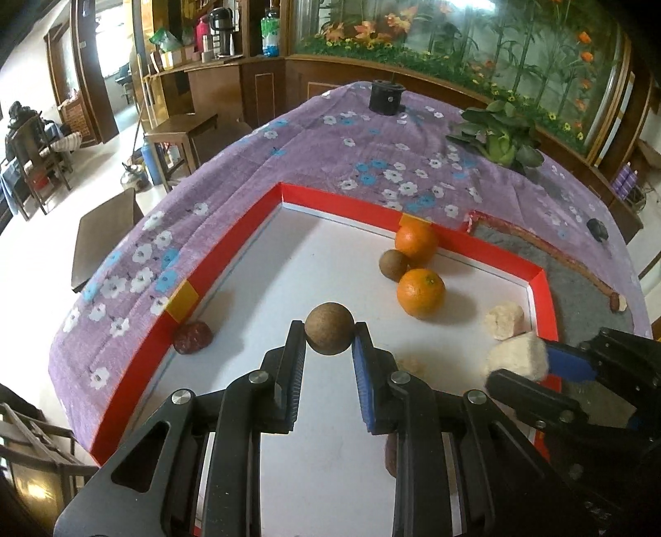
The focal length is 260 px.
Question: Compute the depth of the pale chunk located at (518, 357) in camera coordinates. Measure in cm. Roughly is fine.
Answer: The camera is 9 centimetres from the pale chunk located at (518, 357).

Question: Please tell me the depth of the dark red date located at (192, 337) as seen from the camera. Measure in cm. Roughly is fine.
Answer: That's 13 centimetres.

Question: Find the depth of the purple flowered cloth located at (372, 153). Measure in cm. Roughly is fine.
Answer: Roughly 31 centimetres from the viewpoint.

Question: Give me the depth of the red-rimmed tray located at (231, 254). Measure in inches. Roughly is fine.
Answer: Estimated at 7 inches.

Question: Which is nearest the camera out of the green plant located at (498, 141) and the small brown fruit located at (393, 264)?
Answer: The small brown fruit is nearer the lens.

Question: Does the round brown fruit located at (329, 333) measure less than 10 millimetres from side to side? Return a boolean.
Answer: false

